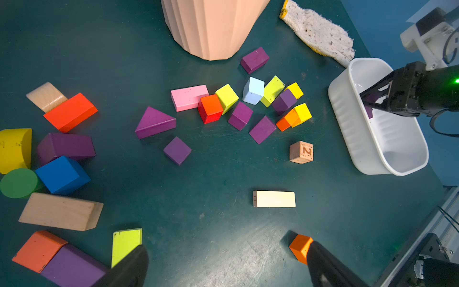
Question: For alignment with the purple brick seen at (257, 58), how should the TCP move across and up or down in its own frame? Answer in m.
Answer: right by 0.062, up by 0.106

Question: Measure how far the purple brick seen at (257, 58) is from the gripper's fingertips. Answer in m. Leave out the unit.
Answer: 0.331

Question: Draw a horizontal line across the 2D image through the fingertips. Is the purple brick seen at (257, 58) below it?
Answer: no

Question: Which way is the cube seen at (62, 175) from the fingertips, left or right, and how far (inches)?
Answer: left by 7.2

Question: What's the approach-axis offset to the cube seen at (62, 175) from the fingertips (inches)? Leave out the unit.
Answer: 3.5

